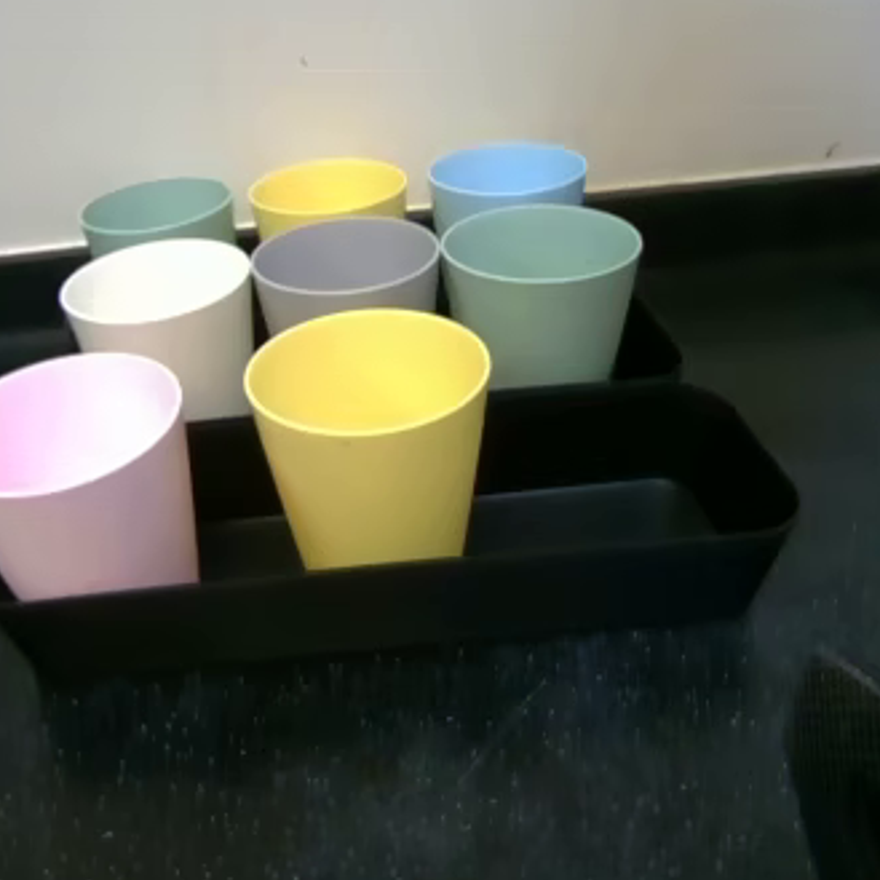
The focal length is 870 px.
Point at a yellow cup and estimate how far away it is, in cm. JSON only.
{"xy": [316, 191], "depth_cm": 49.3}
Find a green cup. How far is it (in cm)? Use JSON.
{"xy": [538, 258], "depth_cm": 42.0}
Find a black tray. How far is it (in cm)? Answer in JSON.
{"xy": [632, 512], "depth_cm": 35.2}
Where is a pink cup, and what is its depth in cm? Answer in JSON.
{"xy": [62, 458], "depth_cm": 33.4}
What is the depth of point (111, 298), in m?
0.404
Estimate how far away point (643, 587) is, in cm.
28.9
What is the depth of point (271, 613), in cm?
29.1
